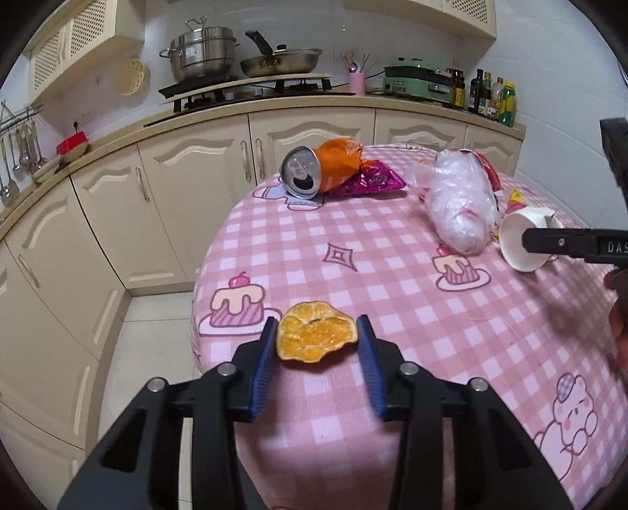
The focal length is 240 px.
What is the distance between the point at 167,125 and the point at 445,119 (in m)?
0.972

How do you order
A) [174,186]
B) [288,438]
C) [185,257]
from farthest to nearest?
[185,257] → [174,186] → [288,438]

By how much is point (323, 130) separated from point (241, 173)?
1.001 ft

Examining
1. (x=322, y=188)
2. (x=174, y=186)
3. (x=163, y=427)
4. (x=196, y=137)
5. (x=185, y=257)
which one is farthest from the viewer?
(x=185, y=257)

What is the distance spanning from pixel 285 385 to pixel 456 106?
1351 mm

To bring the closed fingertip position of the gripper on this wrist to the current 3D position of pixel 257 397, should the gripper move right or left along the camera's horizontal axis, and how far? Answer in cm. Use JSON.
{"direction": "left", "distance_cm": 1.9}

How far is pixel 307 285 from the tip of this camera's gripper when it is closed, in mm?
33

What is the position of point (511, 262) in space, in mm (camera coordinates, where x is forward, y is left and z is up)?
(164, -175, 0)

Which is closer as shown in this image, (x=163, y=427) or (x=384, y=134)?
(x=163, y=427)

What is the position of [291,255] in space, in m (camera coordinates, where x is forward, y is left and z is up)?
(0.179, 0.018, 0.005)

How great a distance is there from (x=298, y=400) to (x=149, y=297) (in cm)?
129.5

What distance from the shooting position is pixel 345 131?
0.704 meters

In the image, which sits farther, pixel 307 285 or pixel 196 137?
pixel 196 137

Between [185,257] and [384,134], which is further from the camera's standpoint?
[185,257]

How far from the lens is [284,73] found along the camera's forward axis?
2.247 ft

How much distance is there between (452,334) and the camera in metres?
0.122

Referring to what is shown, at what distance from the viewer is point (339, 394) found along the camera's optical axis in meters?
0.101

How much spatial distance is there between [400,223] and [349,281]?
91 millimetres

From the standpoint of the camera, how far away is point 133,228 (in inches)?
30.76

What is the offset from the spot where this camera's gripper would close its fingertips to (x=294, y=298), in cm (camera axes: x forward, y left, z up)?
(1.7, 1.3, 1.3)

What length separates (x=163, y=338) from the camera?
880mm

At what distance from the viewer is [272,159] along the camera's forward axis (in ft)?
2.406

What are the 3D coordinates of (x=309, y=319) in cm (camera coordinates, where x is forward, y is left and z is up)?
(11.8, 0.3, -2.8)

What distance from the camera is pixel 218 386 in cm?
6.8

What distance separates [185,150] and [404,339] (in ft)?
2.693

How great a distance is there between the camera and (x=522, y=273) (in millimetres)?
156

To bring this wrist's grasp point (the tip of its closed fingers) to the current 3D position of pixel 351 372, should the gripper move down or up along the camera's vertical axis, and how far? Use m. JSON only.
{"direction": "down", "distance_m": 0.019}
